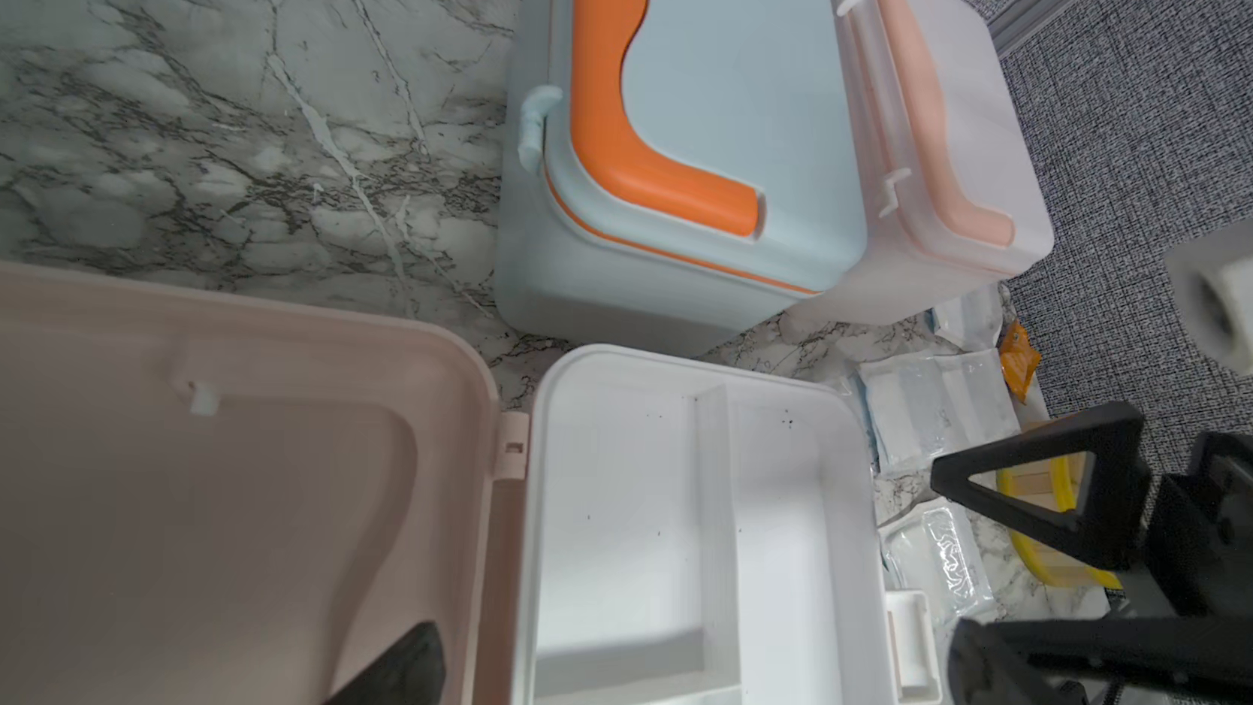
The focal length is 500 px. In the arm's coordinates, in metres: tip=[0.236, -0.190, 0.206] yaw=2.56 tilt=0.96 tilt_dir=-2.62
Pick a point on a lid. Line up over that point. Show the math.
Lid: at (696, 136)
Spot straight below the gripper: (540, 609)
Error right in the picture ~ 0.030 m
Error up in the picture ~ 0.158 m
Picture right, in the arm's axes = (cos(yaw), sin(yaw)) = (cos(2.56), sin(2.56)) = (-0.836, 0.549)
Picture up, in the arm's axes = (-sin(yaw), cos(yaw)) = (-0.549, -0.836)
Move = error right * picture right + error up * picture up = 0.030 * (-0.836, 0.549) + 0.158 * (-0.549, -0.836) = (-0.112, -0.116) m
New position = tip + move = (0.236, -0.190) + (-0.112, -0.116) = (0.124, -0.306) m
Distance to move = sqrt((-0.112)**2 + (-0.116)**2) = 0.161 m
Lined up before moving (within 0.02 m)? 0.161 >= 0.02, so no
